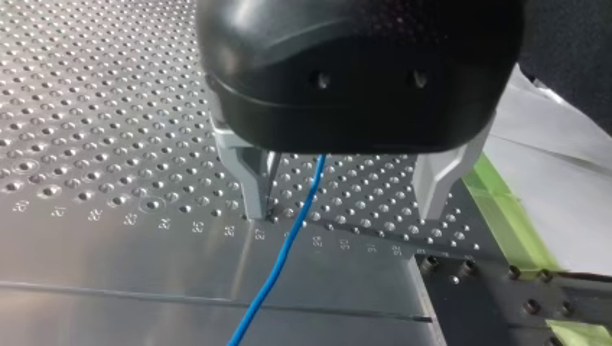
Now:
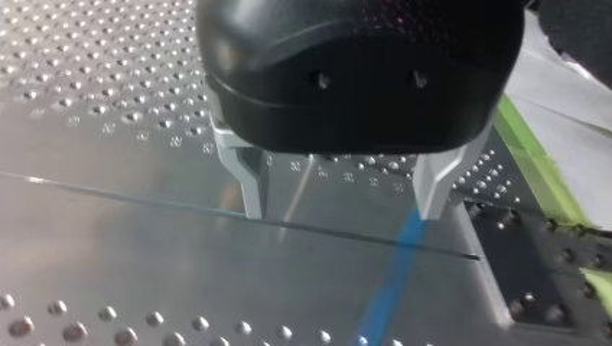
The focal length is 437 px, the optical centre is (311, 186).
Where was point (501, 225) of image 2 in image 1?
[456, 279]
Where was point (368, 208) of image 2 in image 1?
[309, 272]
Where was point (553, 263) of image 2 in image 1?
[516, 316]
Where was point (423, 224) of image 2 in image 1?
[370, 284]
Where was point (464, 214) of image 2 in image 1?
[415, 269]
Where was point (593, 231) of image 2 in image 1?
[562, 274]
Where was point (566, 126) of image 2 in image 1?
[534, 158]
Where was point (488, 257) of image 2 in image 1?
[438, 316]
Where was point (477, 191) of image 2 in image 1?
[431, 240]
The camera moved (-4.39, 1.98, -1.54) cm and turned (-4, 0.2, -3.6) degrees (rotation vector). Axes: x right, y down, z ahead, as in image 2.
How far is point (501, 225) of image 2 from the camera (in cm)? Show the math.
In image 1: (456, 279)
Lens distortion: small
With the camera's turn undone = (456, 279) rotated by (4, -0.2, 3.6) degrees = (447, 256)
Shift in x = 447 - 501 = -54 px
Pixels from centre = 447 - 311 = 136 px
Depth = (focal length · move right - pixels from centre · move ahead) / shift = (437 · (-4.39) - 136 · (-1.54)) / (-54) = (-1918.43 - (-209.44)) / (-54) = -1708.99 / (-54) = 31.6 cm
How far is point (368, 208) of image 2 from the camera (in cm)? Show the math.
In image 1: (309, 272)
Lens distortion: small
With the camera's turn undone = (309, 272) rotated by (4, -0.2, 3.6) degrees = (303, 240)
Shift in x = 303 - 368 = -65 px
Pixels from centre = 303 - 311 = -8 px
Depth = (focal length · move right - pixels from centre · move ahead) / shift = (437 · (-4.39) - (-8) · (-1.54)) / (-65) = (-1918.43 - 12.32) / (-65) = -1930.75 / (-65) = 29.7 cm
